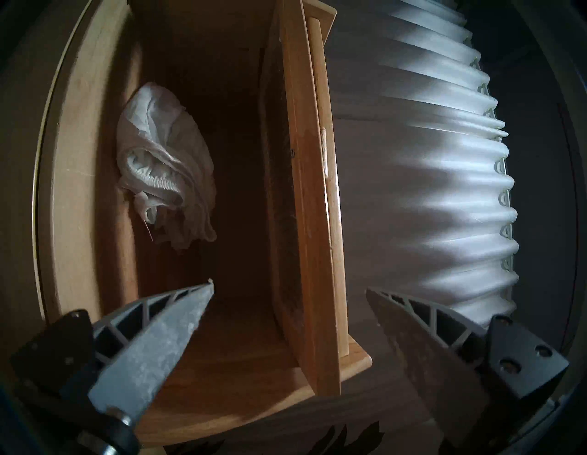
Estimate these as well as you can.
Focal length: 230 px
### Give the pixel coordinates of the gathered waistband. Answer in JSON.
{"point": [152, 178]}

